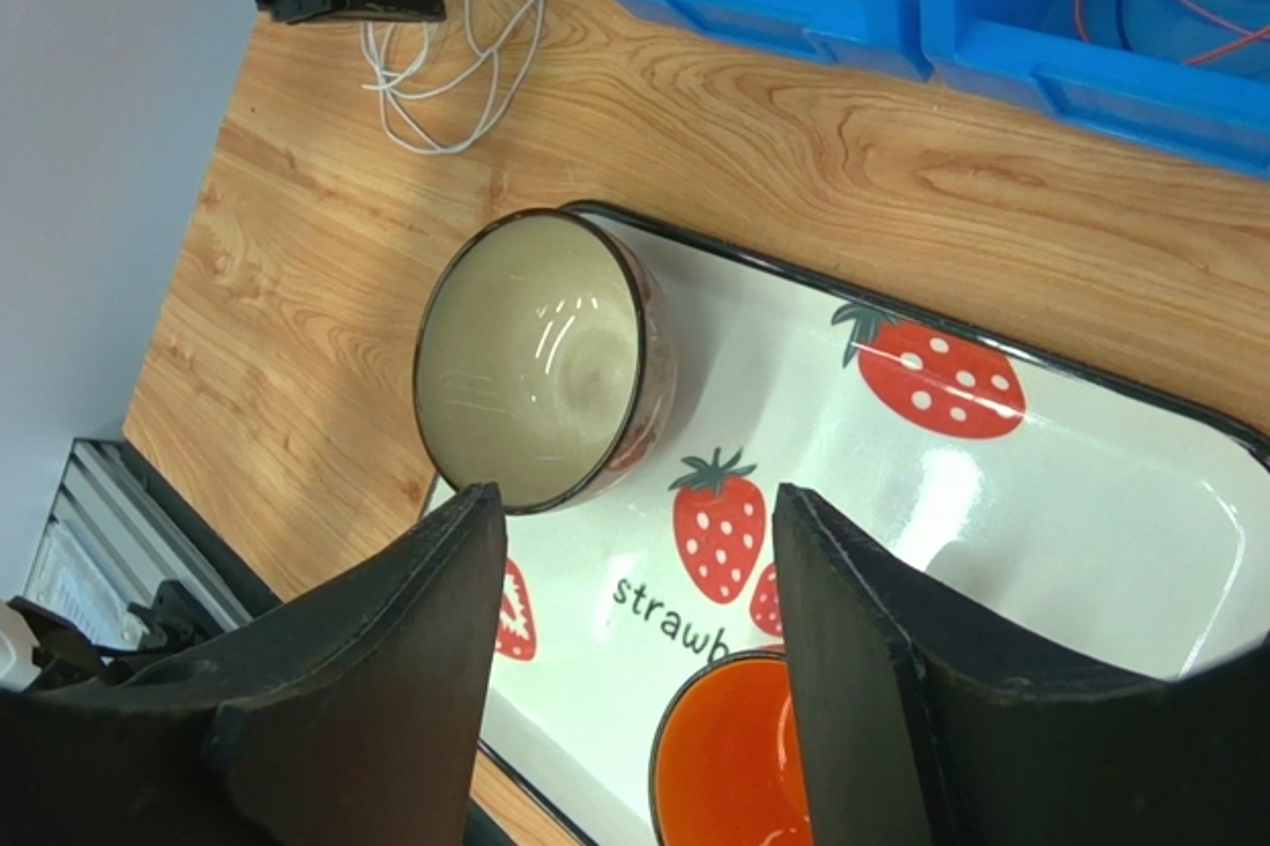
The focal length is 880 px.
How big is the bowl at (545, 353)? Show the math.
Real size ≈ 12.5 cm
Edge pixels: (545, 210), (545, 508)
Size in the image = 508 - 210 = 298 px
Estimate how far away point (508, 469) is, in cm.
39.3
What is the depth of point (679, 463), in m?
0.39
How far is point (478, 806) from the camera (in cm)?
45.2
